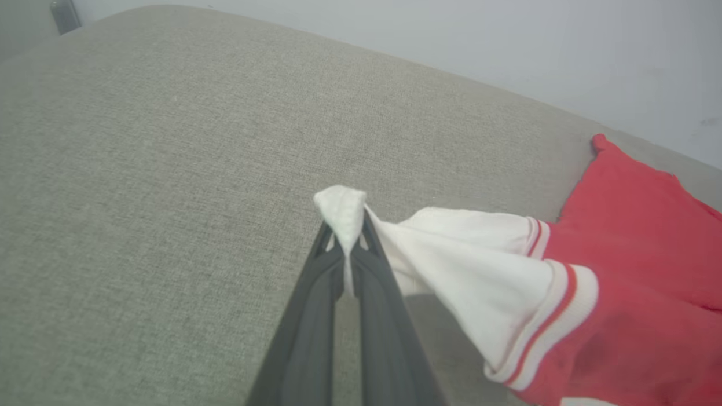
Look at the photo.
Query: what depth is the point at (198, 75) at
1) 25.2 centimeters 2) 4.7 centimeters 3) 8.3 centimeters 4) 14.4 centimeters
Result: 1
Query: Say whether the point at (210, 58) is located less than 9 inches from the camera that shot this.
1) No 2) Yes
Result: 1
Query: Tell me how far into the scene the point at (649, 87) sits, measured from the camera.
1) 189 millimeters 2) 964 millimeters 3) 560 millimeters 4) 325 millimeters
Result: 3
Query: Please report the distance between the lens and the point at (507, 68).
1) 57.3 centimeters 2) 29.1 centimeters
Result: 1
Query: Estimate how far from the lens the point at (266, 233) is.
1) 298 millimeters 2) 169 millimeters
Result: 2
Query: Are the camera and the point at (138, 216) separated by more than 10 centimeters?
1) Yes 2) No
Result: 1
